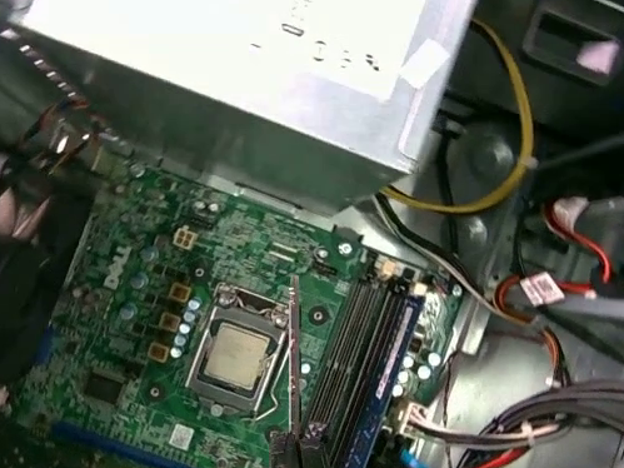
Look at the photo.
To crop this photo so the processor socket seen at 241,348 stays in but the black fan seen at 9,222 is cut off, which side should I trim from, right or left?
(A) left
(B) right
A
Which direction, as seen by the camera, would carry the black fan seen at 9,222 toward the processor socket seen at 241,348 rather than away from it: right or left?
(A) right
(B) left
A
